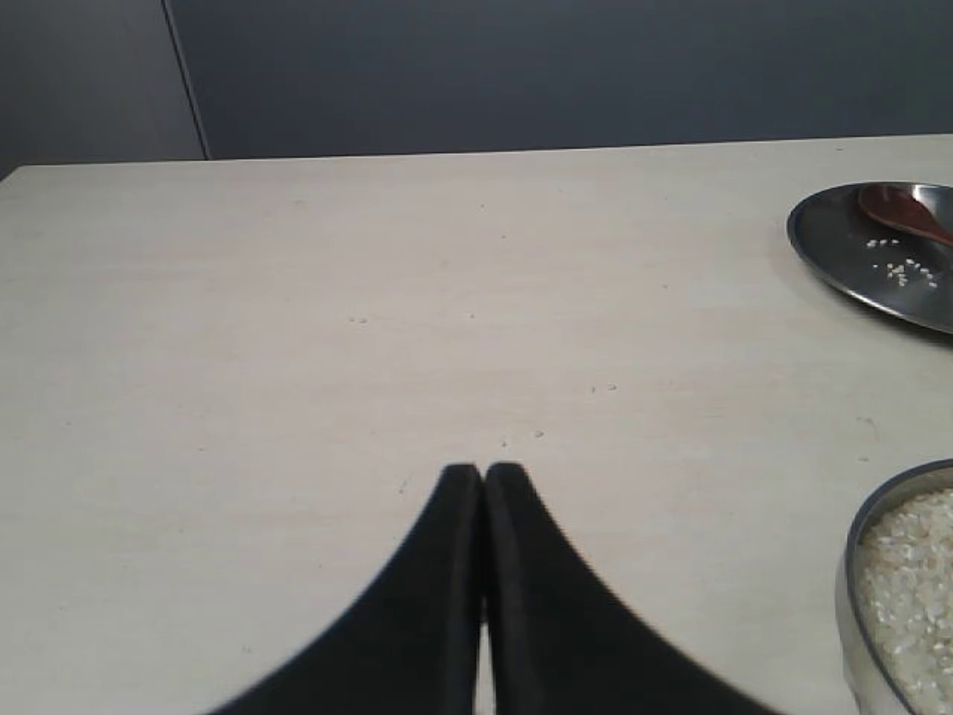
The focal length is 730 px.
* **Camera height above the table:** 26 cm.
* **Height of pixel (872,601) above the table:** 5 cm.
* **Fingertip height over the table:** 17 cm.
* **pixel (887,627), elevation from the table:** 5 cm.
